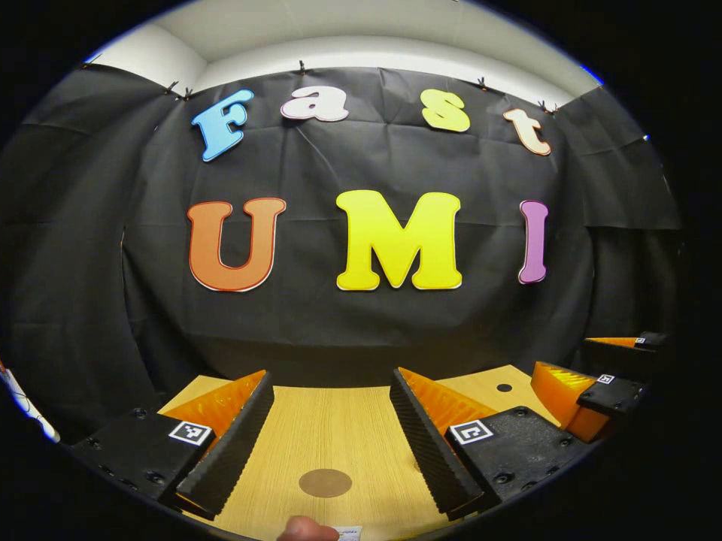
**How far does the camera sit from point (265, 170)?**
I'd say 54.9 cm.

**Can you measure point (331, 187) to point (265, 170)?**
Roughly 18.9 cm.

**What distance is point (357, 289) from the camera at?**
I'd say 56.6 cm.

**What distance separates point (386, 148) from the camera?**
57.7 cm from the camera.

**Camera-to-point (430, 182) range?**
That's 59.2 cm.

